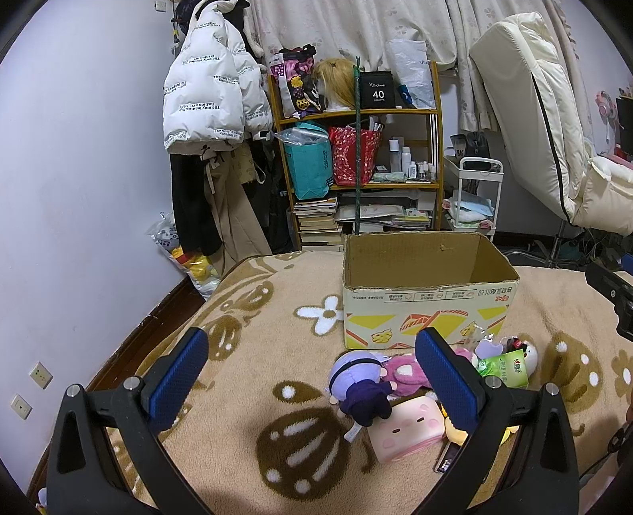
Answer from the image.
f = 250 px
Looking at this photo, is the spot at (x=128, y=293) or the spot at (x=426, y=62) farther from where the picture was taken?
The spot at (x=128, y=293)

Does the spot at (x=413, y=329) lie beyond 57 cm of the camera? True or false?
False

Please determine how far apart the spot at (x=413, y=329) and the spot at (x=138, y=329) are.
Around 120.0 cm

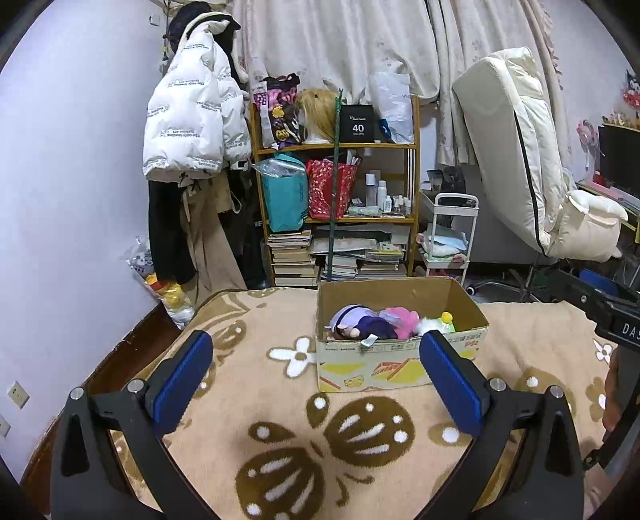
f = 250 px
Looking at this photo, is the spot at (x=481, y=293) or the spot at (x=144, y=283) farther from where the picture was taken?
The spot at (x=481, y=293)

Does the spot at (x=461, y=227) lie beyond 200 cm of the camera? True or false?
False

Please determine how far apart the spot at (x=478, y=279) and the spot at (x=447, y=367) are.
Around 151.3 cm

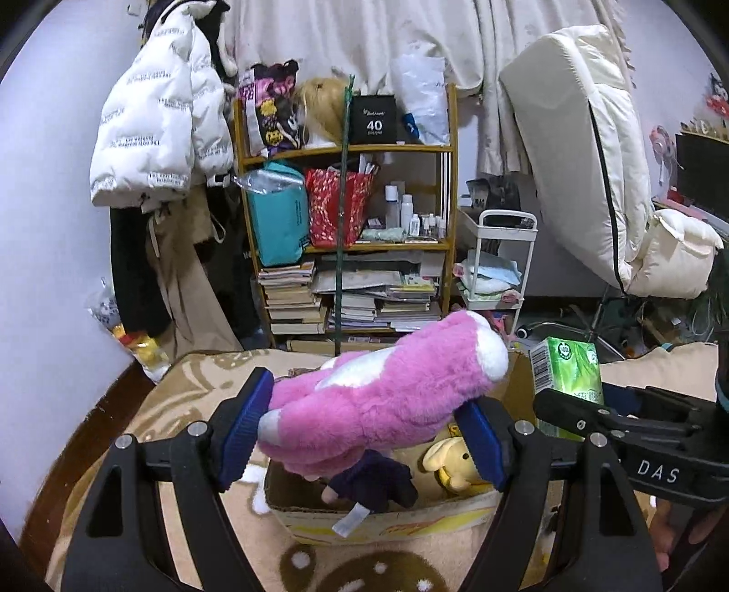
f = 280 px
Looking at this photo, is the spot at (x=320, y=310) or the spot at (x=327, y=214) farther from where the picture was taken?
The spot at (x=320, y=310)

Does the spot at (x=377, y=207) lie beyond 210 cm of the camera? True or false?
False

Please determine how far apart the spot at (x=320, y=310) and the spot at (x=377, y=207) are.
Around 43.6 cm

